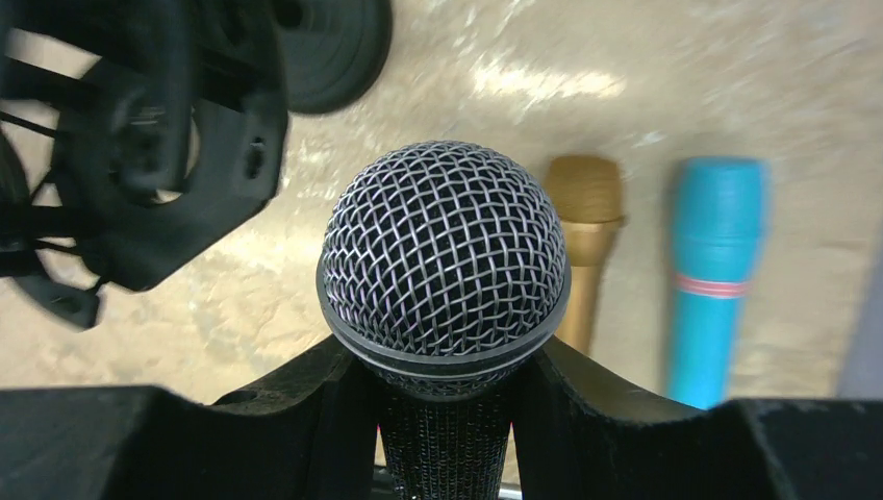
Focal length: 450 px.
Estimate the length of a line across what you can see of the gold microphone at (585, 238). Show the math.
Physical size ≈ 11.3 cm
Edges: (582, 156), (590, 346)
Size in pixels = √((590 - 582)² + (346 - 156)²) = 190 px
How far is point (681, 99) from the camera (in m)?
0.247
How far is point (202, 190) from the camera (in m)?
0.128
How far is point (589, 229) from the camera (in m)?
0.230
